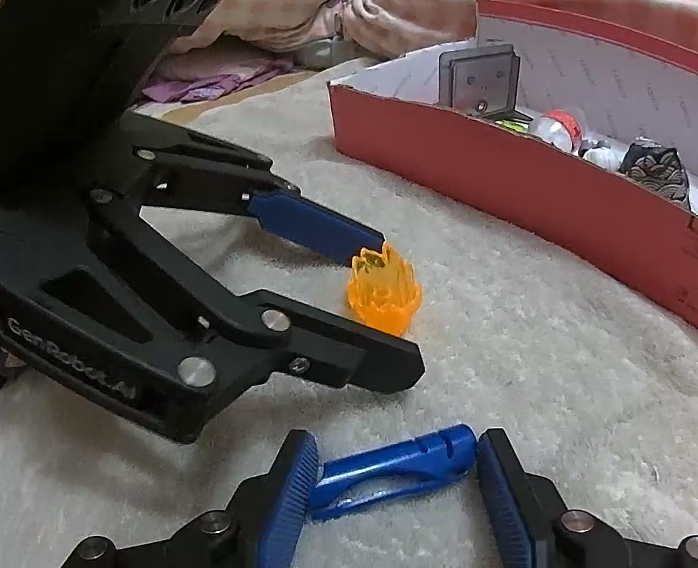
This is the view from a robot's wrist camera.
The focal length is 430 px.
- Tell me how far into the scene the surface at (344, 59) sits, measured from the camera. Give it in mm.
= 486
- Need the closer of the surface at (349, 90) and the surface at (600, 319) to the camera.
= surface at (600, 319)
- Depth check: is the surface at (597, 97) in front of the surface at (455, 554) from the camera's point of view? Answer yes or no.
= No.
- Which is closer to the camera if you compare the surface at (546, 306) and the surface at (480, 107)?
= surface at (546, 306)
